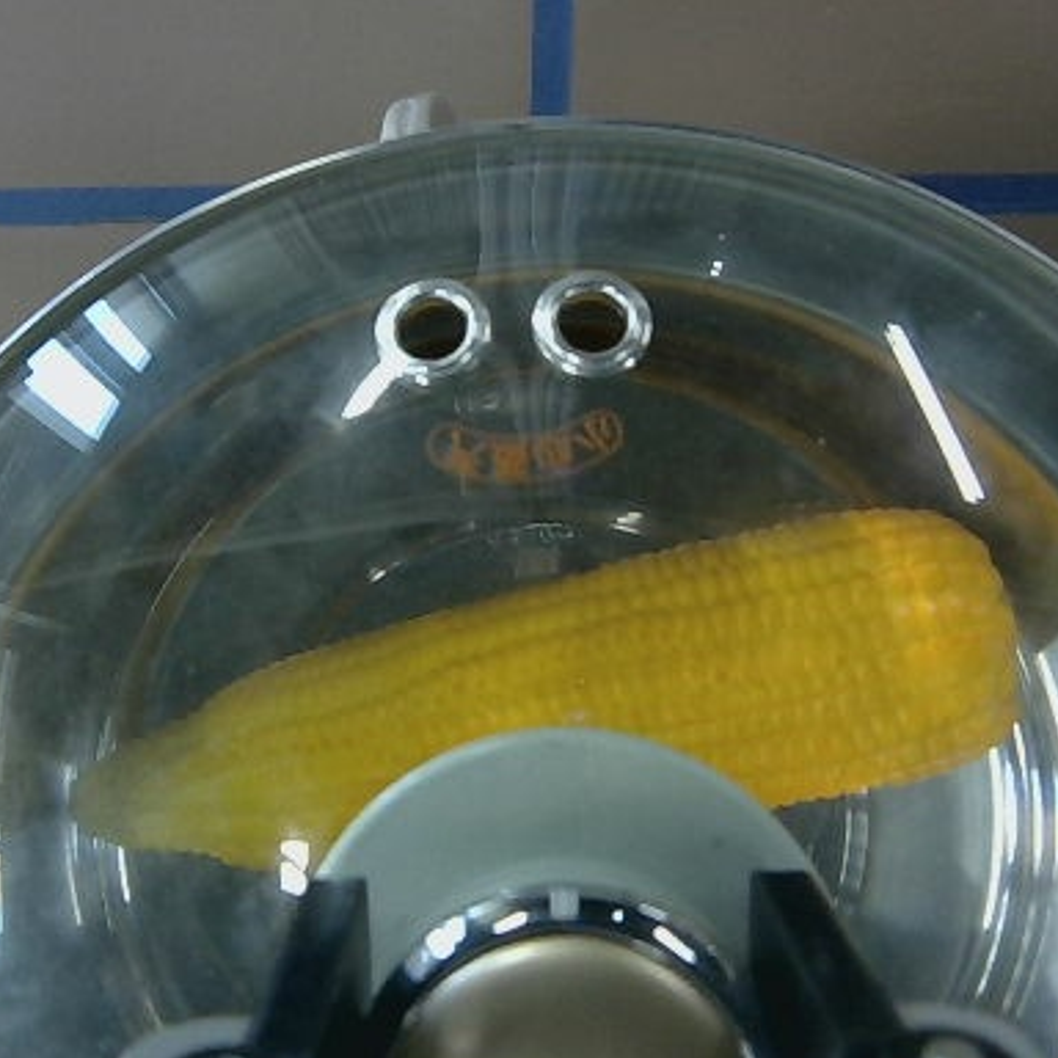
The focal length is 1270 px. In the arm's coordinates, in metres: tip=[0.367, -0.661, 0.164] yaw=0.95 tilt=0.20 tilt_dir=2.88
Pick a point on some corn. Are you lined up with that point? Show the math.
Corn: at (827, 654)
Spot straight below the gripper: (555, 944)
Offset right in the image ≈ 0.048 m
Offset up in the image ≈ 0.032 m
Image right, in the arm's axes = (cos(yaw), sin(yaw)) = (cos(0.95), sin(0.95)) = (0.582, 0.813)
Image up, in the arm's axes = (-sin(yaw), cos(yaw)) = (-0.813, 0.582)
Move = offset right × image right + offset up × image up = 0.048 × (0.582, 0.813) + 0.032 × (-0.813, 0.582) = (0.002, 0.058) m
New position = tip + move = (0.367, -0.661) + (0.002, 0.058) = (0.369, -0.603) m
Length of the move = √(0.002² + 0.058²) = 0.058 m
Lined up (within 0.02 m)? 0.058 ≥ 0.02, so no
